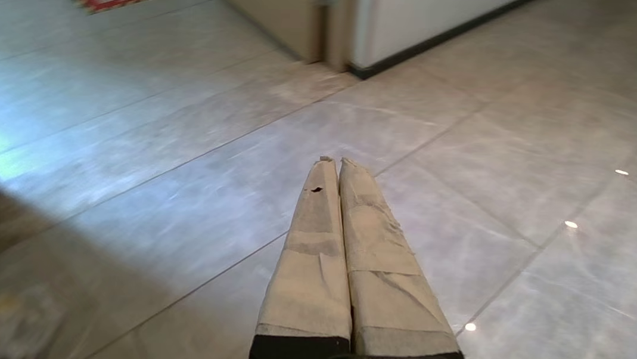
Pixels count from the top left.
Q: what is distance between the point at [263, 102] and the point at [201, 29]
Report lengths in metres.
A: I get 0.65 metres.
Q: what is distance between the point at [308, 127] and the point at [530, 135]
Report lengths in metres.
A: I get 0.68 metres.
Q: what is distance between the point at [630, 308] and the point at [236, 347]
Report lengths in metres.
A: I get 0.81 metres.
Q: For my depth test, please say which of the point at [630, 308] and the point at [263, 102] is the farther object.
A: It's the point at [263, 102].
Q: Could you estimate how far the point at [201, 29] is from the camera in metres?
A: 1.70 metres.
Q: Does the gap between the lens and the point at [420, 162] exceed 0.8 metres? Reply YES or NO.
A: YES
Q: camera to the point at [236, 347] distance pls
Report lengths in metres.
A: It's roughly 0.73 metres from the lens.
